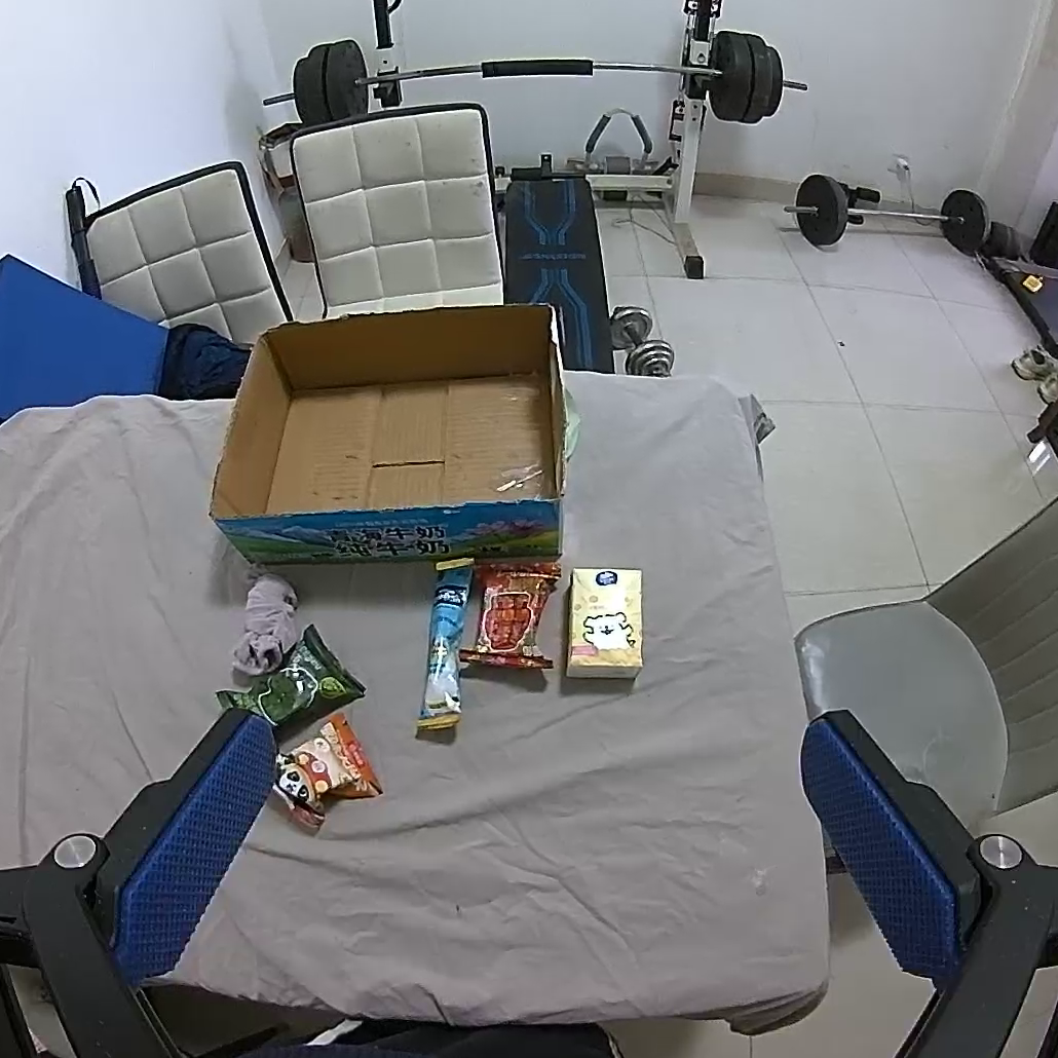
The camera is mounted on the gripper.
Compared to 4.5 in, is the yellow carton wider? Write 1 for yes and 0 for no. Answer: 0
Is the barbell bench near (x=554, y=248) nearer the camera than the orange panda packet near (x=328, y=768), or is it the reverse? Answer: The orange panda packet sits closer.
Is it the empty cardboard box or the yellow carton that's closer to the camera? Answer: Going with the yellow carton.
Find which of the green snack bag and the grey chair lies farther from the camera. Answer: The more distant is the grey chair.
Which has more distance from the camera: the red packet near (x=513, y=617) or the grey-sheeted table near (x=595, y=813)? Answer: That would be the red packet.
